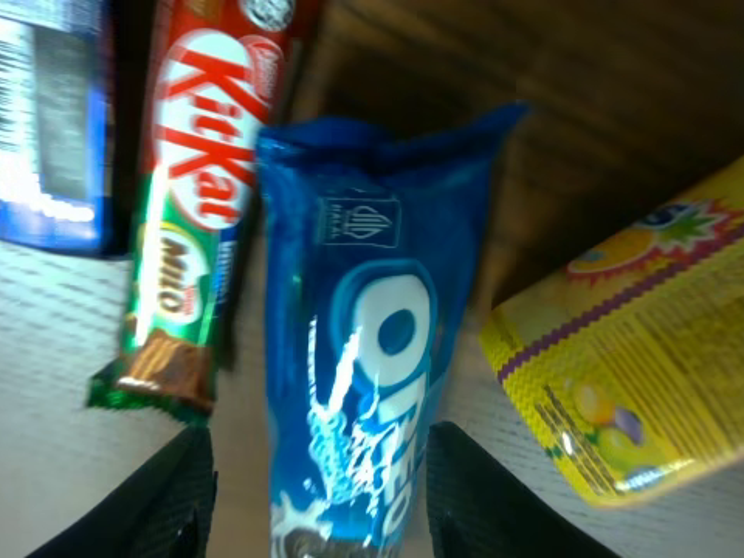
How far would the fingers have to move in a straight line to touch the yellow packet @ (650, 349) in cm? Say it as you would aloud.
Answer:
Seven centimetres.
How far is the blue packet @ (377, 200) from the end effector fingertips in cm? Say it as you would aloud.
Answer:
Five centimetres.
